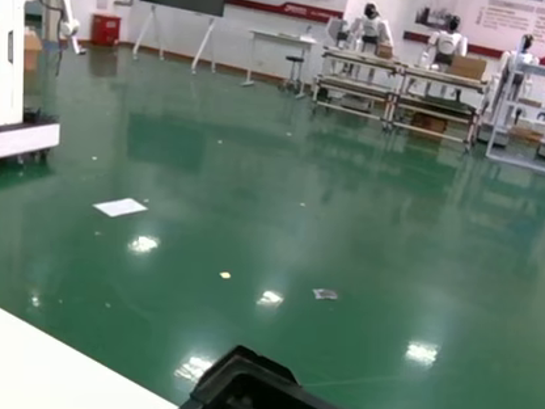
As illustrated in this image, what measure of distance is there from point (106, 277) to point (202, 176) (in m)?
1.642

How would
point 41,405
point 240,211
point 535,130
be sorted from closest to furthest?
point 41,405
point 240,211
point 535,130

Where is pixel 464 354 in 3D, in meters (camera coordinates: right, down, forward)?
(0.810, 0.633, 2.129)

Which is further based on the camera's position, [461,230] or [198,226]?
[461,230]

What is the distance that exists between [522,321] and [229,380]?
2.453m

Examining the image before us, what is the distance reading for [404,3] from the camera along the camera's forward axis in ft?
21.746

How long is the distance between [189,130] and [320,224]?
2153 mm

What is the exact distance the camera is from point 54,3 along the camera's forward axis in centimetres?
306.2

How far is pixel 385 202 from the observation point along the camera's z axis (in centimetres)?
393.6

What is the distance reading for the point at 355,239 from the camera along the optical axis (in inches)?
123.10

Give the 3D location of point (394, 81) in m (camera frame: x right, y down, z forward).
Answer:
(1.592, -1.588, 6.704)

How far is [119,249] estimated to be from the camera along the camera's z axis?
2461 mm

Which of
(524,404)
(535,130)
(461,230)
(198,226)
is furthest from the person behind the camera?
(535,130)

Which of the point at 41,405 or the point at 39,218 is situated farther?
the point at 39,218

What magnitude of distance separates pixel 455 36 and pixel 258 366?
21.254ft

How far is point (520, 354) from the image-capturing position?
7.251ft

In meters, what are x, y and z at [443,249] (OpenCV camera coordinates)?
(1.080, 0.287, 3.223)

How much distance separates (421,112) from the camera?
20.739ft

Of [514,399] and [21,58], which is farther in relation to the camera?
[21,58]

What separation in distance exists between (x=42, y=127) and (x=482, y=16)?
17.585 ft

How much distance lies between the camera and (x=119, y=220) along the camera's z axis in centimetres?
276.8

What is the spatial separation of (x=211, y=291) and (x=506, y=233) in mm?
2518

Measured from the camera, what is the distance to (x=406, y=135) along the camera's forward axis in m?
6.692
